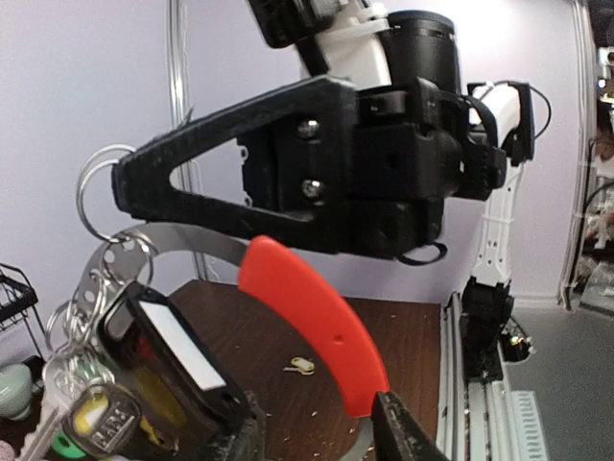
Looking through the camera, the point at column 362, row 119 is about 12.1 centimetres away.
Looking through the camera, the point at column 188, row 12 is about 71.9 centimetres away.
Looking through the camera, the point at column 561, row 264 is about 61.2 centimetres away.
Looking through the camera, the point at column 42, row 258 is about 47.8 centimetres away.
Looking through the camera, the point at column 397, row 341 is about 59.1 centimetres away.
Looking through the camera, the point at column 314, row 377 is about 51.1 centimetres away.
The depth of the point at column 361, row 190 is 12.0 centimetres.
